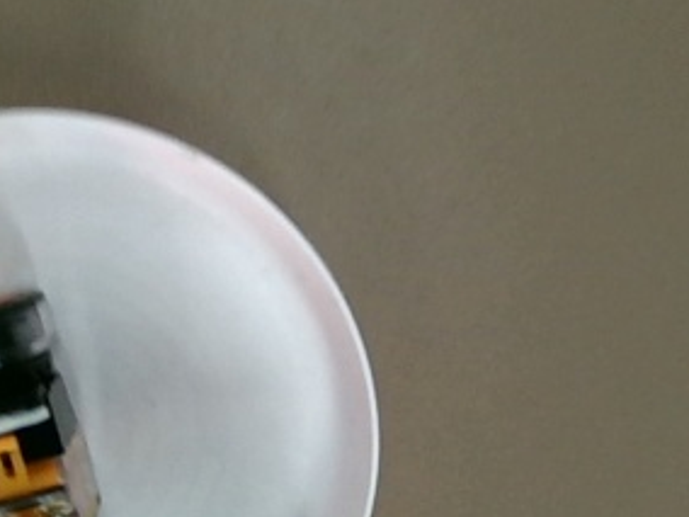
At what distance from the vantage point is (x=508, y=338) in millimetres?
287

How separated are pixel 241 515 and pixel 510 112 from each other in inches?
5.57

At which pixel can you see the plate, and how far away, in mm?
(253,372), 270 mm

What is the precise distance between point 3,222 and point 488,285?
0.464 ft

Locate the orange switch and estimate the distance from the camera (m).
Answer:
[6, 433], 0.230 m

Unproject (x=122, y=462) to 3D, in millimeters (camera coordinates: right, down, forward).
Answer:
(-65, 60, 269)

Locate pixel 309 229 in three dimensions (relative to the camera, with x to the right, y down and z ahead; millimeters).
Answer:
(-11, -8, 273)

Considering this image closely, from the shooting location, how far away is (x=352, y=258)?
0.906 feet

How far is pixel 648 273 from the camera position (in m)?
0.292

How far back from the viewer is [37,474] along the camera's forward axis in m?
0.234

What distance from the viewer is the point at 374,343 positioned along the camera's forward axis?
281mm

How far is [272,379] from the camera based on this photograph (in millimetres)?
271

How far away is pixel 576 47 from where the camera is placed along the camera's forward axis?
28.0 cm

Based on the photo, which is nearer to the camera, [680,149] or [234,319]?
[234,319]

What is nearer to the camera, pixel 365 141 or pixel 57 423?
pixel 57 423

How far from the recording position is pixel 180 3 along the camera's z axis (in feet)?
0.849

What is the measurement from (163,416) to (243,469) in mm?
28

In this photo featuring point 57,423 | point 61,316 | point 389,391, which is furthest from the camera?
point 389,391

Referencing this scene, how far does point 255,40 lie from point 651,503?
0.608ft
